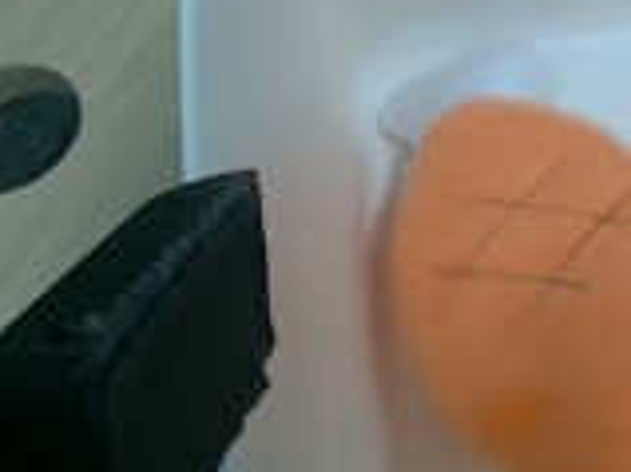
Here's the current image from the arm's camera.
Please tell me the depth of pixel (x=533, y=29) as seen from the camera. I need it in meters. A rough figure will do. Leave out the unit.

0.27

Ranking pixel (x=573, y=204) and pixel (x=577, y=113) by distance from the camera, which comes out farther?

pixel (x=577, y=113)

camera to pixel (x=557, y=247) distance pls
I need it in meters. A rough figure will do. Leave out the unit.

0.21

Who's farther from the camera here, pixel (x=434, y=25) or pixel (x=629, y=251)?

pixel (x=434, y=25)

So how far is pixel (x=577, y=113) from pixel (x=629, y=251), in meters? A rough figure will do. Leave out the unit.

0.07

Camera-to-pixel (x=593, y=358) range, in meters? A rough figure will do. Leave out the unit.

0.20

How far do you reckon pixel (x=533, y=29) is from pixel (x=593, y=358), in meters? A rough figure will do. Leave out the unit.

0.12

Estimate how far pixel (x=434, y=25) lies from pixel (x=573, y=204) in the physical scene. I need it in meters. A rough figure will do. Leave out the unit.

0.08

